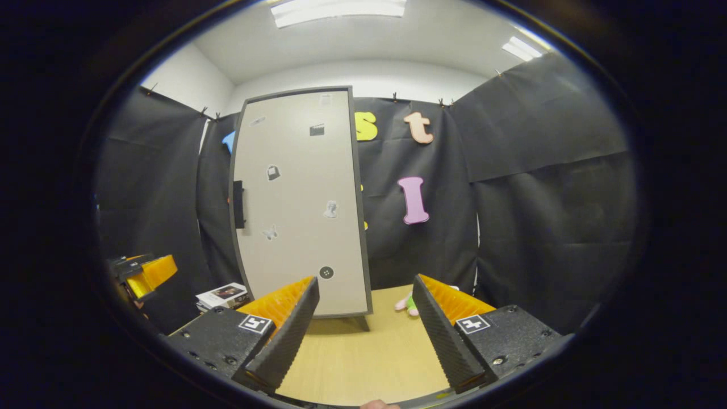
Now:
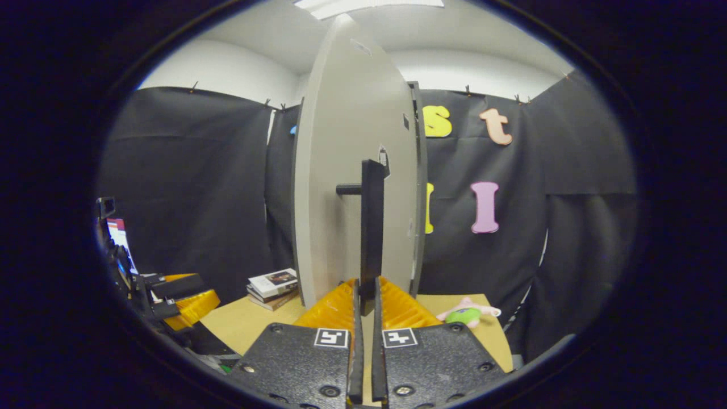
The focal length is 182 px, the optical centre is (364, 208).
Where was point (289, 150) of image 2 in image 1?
[220, 160]
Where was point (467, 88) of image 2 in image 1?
[394, 95]
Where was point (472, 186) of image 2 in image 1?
[399, 182]
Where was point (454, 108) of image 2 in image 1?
[380, 113]
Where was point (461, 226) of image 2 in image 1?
[393, 220]
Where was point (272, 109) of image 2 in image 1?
[207, 118]
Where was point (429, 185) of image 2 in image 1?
[361, 184]
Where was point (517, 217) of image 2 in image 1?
[445, 206]
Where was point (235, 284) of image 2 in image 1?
[185, 304]
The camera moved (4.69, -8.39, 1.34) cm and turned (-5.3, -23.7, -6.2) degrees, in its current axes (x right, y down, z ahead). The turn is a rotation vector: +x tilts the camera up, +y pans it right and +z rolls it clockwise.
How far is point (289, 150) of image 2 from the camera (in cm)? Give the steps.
In image 1: (220, 160)
Lens distortion: too large to triangulate
Depth ~ 113.9 cm
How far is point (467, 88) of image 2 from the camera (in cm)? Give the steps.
In image 1: (394, 95)
Lens distortion: too large to triangulate
Depth ~ 81.7 cm
